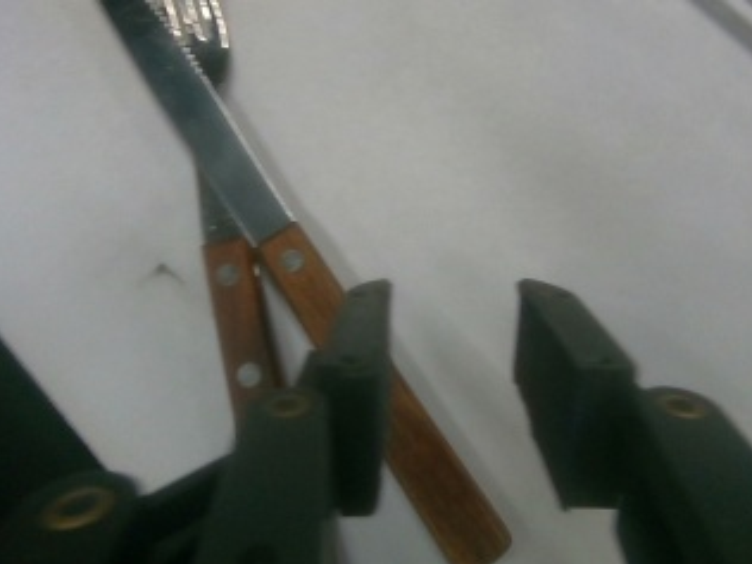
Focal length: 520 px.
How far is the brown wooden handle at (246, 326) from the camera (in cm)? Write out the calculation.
Physical size ~ 1.2 cm
Endpoints: (220, 333), (267, 322)
Size in the image = sqrt((267 - 220)**2 + (333 - 322)**2) = 48 px
Distance = focal length * physical size / size in the image = 520 * 1.2 / 48 = 13.0 cm
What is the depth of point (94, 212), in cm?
15.1
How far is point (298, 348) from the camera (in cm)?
14.3
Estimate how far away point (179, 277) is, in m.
0.147
